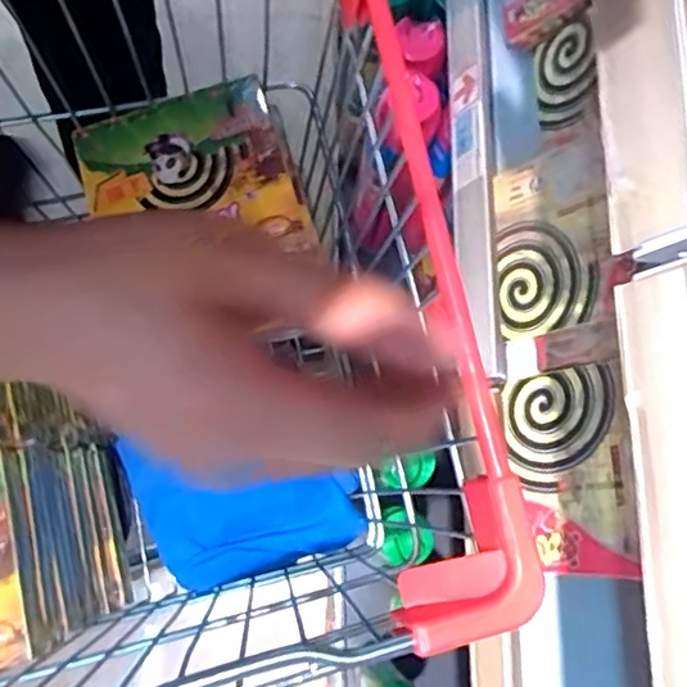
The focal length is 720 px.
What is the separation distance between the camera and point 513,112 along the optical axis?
0.633 metres

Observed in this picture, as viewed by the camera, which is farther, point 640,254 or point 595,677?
point 595,677

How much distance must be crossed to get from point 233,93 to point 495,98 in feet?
0.813

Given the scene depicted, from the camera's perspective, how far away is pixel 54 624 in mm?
468

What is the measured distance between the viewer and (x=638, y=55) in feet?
1.086

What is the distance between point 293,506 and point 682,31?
446 millimetres

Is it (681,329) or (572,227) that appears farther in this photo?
(572,227)

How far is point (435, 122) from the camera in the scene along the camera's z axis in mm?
717

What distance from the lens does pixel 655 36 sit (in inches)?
12.81

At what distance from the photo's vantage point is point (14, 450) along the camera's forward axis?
0.481 metres

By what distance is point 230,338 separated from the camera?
19.7cm

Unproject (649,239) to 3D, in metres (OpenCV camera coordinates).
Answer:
(0.126, -0.043, 0.315)

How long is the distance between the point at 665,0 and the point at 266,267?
0.758 ft

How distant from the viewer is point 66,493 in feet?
1.782

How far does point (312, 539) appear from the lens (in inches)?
23.57

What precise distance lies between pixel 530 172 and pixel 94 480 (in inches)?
17.11

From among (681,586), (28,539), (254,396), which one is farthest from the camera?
(28,539)

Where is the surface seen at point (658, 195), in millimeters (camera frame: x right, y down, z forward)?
(129, -61, 313)

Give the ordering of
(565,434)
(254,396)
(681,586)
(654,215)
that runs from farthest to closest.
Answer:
1. (565,434)
2. (654,215)
3. (681,586)
4. (254,396)

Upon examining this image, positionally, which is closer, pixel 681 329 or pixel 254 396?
pixel 254 396

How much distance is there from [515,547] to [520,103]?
0.438m

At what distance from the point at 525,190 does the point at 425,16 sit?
0.914ft

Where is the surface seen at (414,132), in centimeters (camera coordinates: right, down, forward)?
(3.4, -10.3, 35.9)
